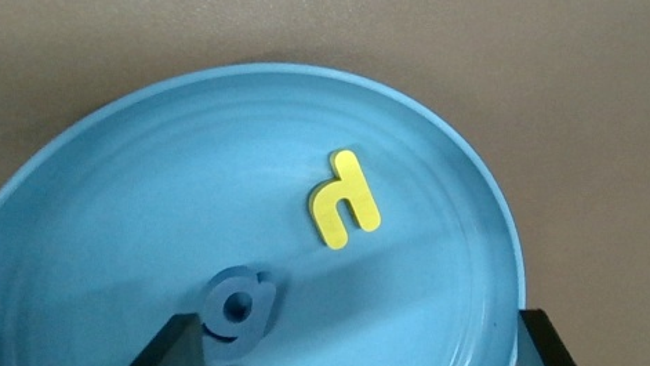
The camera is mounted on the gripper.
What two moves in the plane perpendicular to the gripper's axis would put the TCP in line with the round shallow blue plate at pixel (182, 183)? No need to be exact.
6 cm left, 4 cm up
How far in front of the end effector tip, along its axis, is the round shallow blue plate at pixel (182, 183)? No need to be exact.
3 cm
